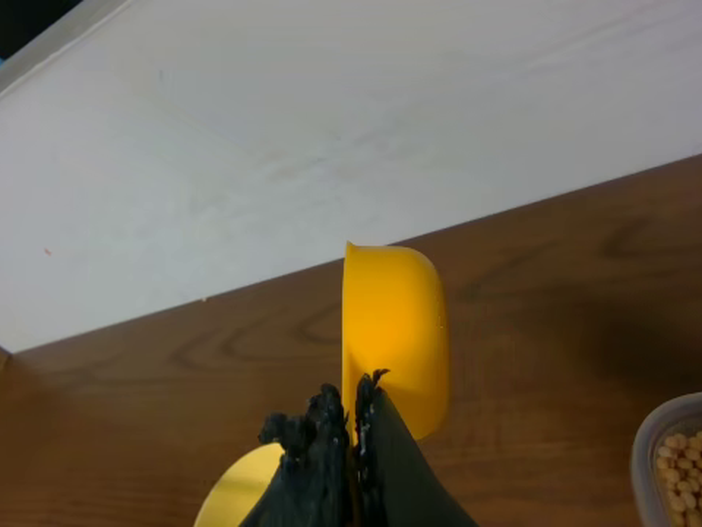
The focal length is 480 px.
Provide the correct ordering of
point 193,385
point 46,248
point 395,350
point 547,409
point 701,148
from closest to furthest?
point 395,350
point 547,409
point 701,148
point 193,385
point 46,248

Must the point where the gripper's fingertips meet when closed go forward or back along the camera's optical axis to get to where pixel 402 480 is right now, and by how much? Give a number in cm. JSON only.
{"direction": "back", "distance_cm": 3.1}

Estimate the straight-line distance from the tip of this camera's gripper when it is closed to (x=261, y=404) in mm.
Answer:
429

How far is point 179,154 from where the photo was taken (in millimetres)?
526

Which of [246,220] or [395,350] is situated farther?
[246,220]

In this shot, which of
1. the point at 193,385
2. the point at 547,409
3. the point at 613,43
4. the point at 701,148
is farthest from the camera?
the point at 193,385

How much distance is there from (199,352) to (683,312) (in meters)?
0.52

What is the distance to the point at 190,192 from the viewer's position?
1.839ft

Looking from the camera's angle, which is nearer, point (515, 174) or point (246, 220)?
point (515, 174)

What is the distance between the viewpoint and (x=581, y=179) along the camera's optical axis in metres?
0.49

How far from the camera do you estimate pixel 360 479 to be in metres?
0.07

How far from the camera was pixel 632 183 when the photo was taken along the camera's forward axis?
47.5 centimetres

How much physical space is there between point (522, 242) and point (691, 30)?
221 mm

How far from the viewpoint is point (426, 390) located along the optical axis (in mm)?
110

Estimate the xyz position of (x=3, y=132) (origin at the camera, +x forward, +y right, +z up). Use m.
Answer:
(0.538, -0.407, 0.153)

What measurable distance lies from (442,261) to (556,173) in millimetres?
146

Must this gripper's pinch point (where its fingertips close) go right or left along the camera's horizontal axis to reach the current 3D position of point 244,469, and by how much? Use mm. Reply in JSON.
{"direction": "left", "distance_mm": 75}

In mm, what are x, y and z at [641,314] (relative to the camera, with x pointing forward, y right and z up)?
(379, 229, -40)

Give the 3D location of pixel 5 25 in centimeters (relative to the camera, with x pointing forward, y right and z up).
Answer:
(52.6, -39.7, 27.3)

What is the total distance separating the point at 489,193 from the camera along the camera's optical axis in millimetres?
518

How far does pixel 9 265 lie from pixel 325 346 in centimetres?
53.3

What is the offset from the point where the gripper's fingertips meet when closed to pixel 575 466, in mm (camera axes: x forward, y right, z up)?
(230, 155, -103)

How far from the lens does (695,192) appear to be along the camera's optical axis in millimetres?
435

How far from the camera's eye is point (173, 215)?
0.59m

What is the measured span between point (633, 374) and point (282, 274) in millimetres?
418

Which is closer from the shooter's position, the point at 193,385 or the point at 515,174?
the point at 515,174

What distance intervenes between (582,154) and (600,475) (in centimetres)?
30.2
